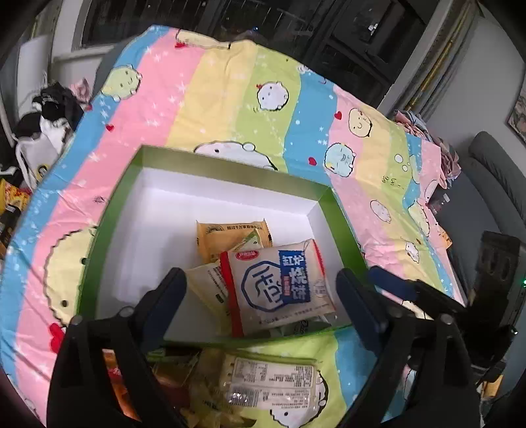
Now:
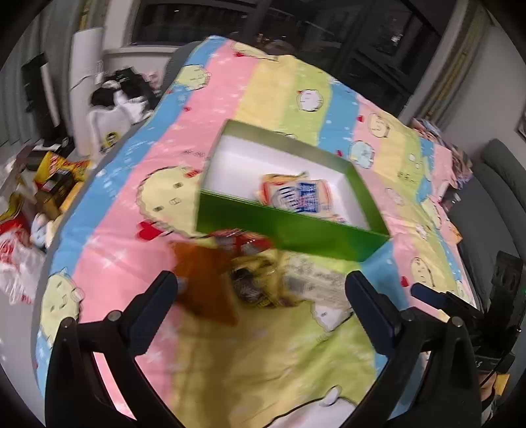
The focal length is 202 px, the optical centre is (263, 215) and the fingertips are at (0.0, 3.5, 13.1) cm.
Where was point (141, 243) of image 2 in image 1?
[54, 356]
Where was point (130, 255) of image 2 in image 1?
[51, 369]
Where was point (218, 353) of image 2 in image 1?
out of view
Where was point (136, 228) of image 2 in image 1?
[48, 334]
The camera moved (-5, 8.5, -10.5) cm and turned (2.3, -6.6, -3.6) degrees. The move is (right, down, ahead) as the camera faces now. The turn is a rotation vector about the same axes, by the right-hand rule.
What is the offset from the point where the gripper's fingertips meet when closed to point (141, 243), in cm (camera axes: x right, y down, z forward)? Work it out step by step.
Match in image 1: (54, 356)
Lens distortion: too large to triangulate
Estimated depth: about 18.7 cm
Right of the camera: about -13.1 cm
Down from the camera: about 3.0 cm
From the fingertips = (right, down, depth) - fingertips = (-13.1, 3.0, 18.7) - (0.0, 3.5, 13.1) = (-13.1, -0.5, 5.6) cm
Between the fingers? no
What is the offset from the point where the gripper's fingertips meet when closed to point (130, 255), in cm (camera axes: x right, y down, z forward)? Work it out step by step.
Match in image 1: (51, 369)
Lens distortion: too large to triangulate
Estimated depth: about 17.3 cm
Right of the camera: about -13.9 cm
Down from the camera: about 4.2 cm
From the fingertips = (right, down, depth) - fingertips = (-13.9, 4.2, 17.3) - (0.0, 3.5, 13.1) = (-13.9, 0.7, 4.2) cm
Between the fingers? no
